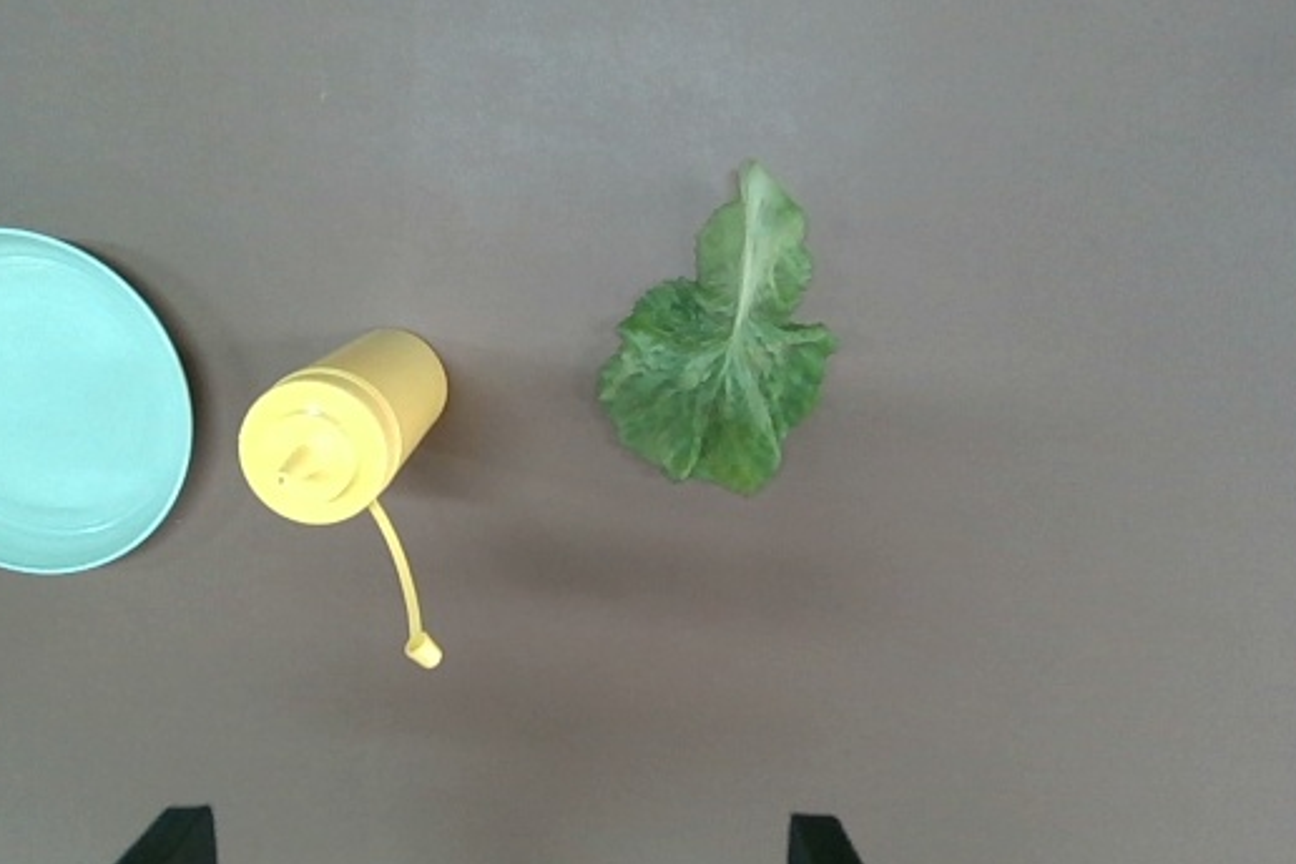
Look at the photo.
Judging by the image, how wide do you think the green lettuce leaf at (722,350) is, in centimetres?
I'd put it at 14.1 cm.
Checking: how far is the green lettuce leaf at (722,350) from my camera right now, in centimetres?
The depth is 52.4 cm.
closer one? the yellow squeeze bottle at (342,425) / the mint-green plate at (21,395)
Closer: the yellow squeeze bottle
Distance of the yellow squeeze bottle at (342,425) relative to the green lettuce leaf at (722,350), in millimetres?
It's about 223 mm.
